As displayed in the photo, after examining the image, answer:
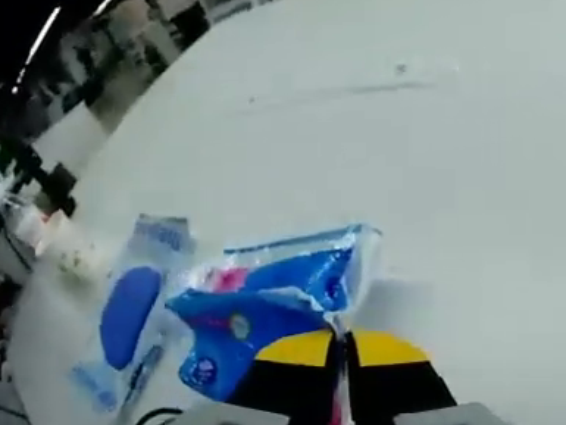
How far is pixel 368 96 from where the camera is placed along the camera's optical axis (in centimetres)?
30.9

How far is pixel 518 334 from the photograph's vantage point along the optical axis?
5.02 inches

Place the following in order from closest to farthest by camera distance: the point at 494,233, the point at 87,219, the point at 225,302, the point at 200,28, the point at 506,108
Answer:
the point at 225,302
the point at 494,233
the point at 506,108
the point at 87,219
the point at 200,28

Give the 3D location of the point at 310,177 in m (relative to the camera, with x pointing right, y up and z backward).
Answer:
(0.025, 0.031, -0.276)

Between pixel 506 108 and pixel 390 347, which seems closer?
pixel 390 347

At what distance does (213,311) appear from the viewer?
0.460 feet

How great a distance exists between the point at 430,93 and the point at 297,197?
0.557ft

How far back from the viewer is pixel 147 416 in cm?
20.4

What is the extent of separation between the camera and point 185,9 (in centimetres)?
258.5

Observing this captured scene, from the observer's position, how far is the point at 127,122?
27.29 inches

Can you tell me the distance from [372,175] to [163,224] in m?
0.207

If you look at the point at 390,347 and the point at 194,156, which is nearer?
the point at 390,347

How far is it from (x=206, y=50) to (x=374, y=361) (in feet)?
2.859

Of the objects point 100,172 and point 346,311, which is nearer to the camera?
point 346,311

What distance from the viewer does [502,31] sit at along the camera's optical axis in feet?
0.908

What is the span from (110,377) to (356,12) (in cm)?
66.6

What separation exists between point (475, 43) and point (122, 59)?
16.532ft

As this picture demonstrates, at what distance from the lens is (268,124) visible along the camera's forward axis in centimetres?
36.3

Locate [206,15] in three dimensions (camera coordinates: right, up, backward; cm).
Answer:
(-78.0, 176.6, -238.9)

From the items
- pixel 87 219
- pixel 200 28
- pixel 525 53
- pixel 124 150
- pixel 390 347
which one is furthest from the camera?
pixel 200 28

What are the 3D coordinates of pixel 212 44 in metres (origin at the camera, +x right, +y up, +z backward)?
(-0.218, 0.465, -0.777)

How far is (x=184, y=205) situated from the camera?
1.138 feet

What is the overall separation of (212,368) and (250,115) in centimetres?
32.7
